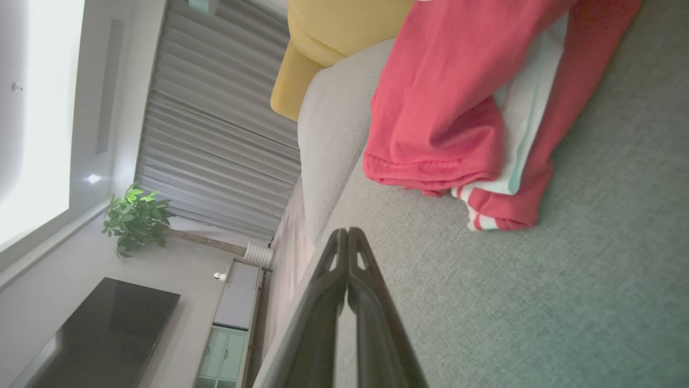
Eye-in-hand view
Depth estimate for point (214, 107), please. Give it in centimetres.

The depth is 329.3 centimetres.

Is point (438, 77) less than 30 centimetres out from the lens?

yes

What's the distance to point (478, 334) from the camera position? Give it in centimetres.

13.9 centimetres or so.

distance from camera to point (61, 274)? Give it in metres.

It's about 2.426 metres away.

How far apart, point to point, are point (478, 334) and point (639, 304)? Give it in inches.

About 2.7 inches.

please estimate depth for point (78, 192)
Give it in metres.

About 3.016 metres from the camera.

